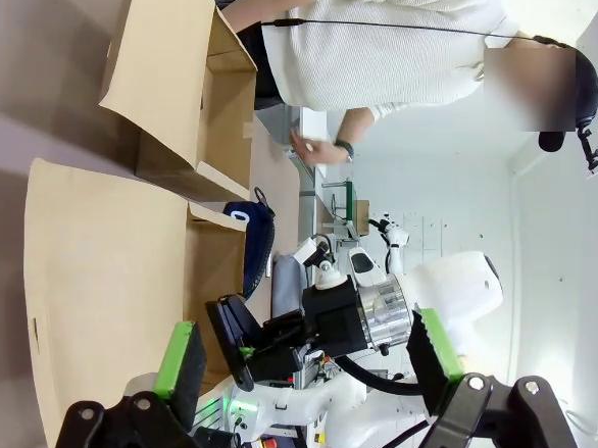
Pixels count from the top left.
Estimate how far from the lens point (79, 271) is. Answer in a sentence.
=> The depth is 24.1 cm.
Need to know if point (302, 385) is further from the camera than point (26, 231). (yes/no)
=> yes
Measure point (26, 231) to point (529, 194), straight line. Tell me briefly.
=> 376.8 cm
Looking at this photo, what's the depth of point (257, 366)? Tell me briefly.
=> Estimated at 40.7 cm.
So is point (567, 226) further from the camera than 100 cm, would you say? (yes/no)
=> yes
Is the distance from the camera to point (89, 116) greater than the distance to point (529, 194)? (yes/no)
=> no
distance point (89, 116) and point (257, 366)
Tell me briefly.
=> Around 33.9 cm, point to point.
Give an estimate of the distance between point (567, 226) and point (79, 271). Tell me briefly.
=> roughly 320.6 cm
